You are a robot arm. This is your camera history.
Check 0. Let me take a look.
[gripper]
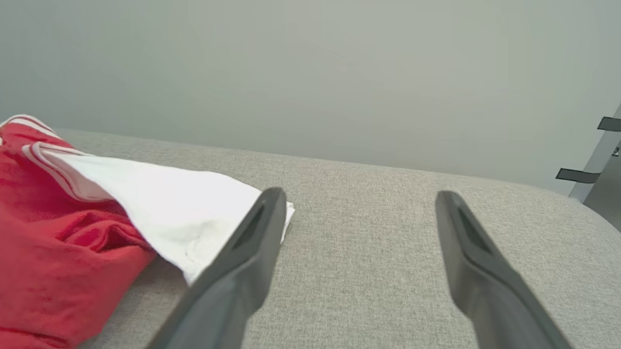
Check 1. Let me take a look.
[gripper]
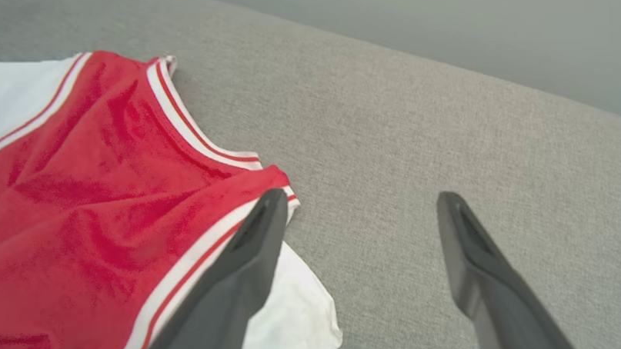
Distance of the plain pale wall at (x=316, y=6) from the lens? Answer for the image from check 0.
approx. 0.464 m

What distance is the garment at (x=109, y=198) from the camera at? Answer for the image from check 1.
approx. 0.257 m

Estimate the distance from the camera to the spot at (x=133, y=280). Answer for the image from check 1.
approx. 0.223 m

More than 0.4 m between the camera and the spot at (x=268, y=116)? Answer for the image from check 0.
yes

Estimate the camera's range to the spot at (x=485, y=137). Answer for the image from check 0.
approx. 0.526 m

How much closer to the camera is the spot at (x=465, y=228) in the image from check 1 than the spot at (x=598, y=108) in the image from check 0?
0.390 m

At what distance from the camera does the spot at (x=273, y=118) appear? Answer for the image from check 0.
approx. 0.559 m

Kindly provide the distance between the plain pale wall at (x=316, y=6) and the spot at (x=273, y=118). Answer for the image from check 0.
approx. 0.170 m

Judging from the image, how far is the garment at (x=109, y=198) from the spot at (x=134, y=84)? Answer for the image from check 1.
approx. 0.096 m

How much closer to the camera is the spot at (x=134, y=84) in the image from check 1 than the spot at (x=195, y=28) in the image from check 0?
0.203 m

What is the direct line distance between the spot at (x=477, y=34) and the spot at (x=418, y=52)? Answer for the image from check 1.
approx. 0.093 m

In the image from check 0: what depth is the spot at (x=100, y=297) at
approx. 0.185 m

